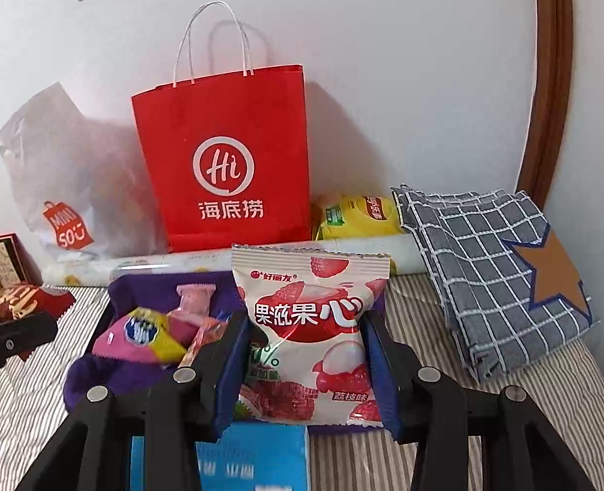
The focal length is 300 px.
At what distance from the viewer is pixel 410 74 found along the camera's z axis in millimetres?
407

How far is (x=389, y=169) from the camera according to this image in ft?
1.664

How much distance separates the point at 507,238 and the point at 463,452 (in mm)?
456

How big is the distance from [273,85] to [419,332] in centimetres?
34.0

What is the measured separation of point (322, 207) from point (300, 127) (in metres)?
0.168

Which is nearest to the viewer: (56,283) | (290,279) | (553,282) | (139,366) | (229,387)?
(229,387)

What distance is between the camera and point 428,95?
427mm

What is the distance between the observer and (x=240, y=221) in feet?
1.404

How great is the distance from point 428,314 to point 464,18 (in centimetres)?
47.3

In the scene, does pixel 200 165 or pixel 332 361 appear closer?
pixel 332 361

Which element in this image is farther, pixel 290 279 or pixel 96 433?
pixel 290 279

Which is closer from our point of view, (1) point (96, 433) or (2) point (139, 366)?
(1) point (96, 433)

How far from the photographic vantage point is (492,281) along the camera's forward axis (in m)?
0.345

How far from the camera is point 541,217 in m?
0.395

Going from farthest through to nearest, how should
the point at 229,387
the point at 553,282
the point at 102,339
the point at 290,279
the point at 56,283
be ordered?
the point at 56,283, the point at 553,282, the point at 102,339, the point at 290,279, the point at 229,387

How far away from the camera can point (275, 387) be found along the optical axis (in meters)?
0.100

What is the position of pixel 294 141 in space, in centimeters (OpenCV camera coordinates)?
(-0.9, -12.8, 35.5)

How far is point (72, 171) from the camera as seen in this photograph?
1.068 ft

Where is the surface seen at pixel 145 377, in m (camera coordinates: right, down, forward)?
(-0.179, 0.152, 0.290)

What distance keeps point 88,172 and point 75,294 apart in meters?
0.212

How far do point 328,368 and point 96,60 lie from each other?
1.859 feet

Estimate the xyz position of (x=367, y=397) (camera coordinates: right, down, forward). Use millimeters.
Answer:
(23, 55, 97)

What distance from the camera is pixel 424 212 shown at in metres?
0.387
